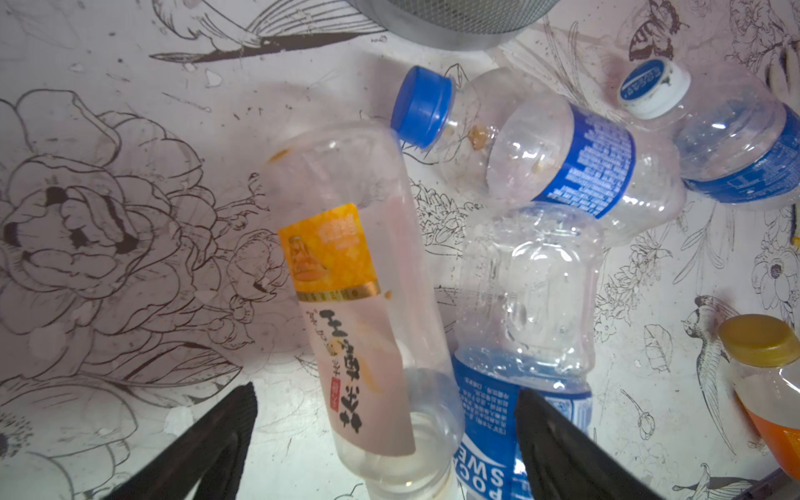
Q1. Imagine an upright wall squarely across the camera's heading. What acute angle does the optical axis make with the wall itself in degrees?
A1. 22

